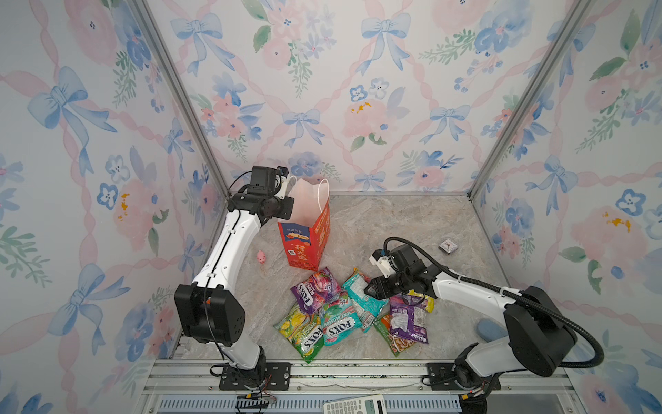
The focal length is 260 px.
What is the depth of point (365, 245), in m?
1.053
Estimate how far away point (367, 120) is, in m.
0.988
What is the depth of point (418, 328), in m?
0.810
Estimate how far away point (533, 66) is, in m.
0.838
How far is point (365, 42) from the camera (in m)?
0.800
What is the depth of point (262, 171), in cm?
62.2
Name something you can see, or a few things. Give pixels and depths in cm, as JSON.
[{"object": "teal Fox's candy bag", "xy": [339, 321], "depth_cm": 81.0}, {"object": "purple Fox's candy bag", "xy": [320, 288], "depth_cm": 87.3}, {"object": "small square packet", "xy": [447, 245], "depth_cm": 102.4}, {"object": "small pink toy", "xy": [260, 257], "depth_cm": 98.8}, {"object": "green noodle snack packet", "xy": [397, 344], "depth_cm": 80.2}, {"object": "green Fox's candy bag", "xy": [303, 328], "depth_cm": 81.0}]
